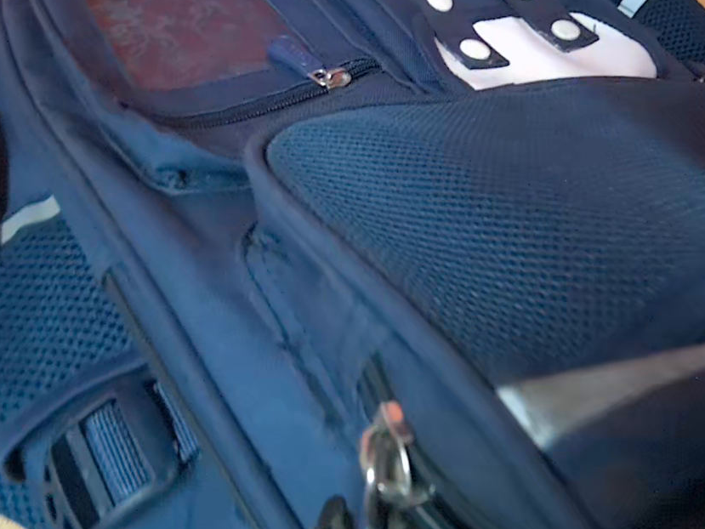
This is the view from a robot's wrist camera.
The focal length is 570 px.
What's the z-distance of pixel (296, 521) from the camera? I need it in m. Number only.
0.141

Depth estimate for pixel (338, 362), please. I need it in m. Number only.
0.133

Work out how far pixel (162, 502) is from the camera's viewpoint. I need it in m. Number only.
0.185

